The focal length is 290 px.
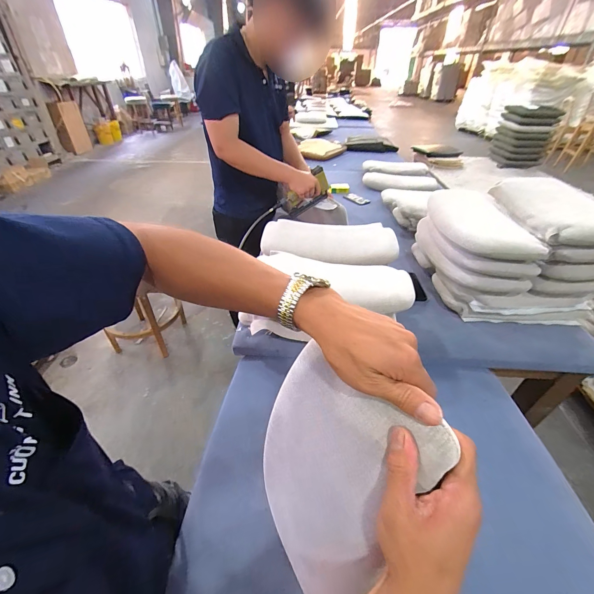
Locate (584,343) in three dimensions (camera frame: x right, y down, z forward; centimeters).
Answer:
(81.3, 13.1, 83.2)

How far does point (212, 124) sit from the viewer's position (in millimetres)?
1071

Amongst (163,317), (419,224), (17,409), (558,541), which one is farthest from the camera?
(163,317)

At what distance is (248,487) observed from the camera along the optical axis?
0.585m

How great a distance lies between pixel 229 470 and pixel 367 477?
456 mm

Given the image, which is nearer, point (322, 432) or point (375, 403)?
point (375, 403)

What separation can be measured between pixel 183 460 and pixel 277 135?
1.547 metres

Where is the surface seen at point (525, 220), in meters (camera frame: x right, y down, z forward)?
(0.668, -0.225, 0.861)

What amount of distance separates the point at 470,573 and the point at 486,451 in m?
0.250

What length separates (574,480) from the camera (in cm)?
126.3

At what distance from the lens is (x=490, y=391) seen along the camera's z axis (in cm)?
75.3

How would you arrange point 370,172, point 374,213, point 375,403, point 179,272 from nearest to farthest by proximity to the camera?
point 375,403
point 179,272
point 374,213
point 370,172

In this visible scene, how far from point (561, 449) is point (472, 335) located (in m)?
1.042

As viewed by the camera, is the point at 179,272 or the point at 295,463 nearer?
the point at 179,272

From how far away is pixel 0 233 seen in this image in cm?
20.8

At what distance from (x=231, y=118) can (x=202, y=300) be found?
3.162ft

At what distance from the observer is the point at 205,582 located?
1.593 ft

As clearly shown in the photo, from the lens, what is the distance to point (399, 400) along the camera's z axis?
0.789 ft

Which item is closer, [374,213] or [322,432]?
[322,432]

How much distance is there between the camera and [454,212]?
0.908 metres

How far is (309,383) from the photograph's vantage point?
0.343 metres

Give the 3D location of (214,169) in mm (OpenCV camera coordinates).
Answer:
(-342, -528, 1216)

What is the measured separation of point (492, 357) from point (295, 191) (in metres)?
0.888
